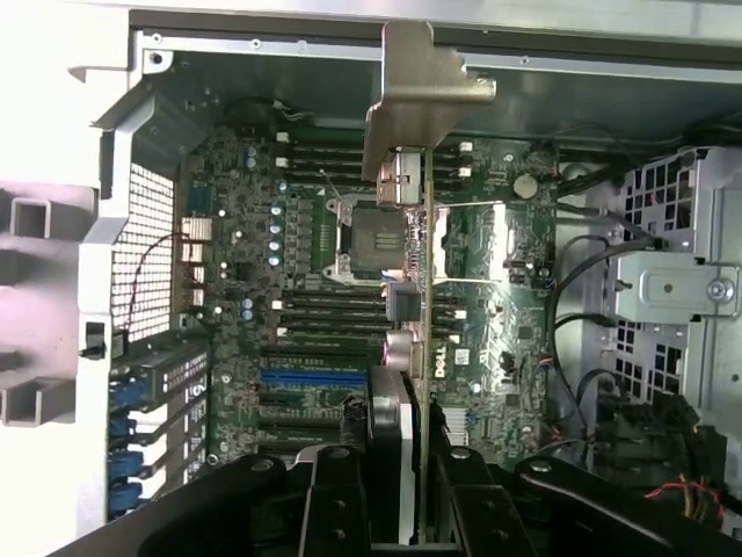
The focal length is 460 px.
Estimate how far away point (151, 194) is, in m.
0.304
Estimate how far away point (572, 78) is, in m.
0.241
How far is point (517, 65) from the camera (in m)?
0.232
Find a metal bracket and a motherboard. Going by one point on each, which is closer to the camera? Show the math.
Metal bracket: at (666, 289), depth ≈ 30.7 cm
Motherboard: at (297, 266), depth ≈ 37.7 cm
Compare the depths: 30.7 < 37.7
Closer: metal bracket
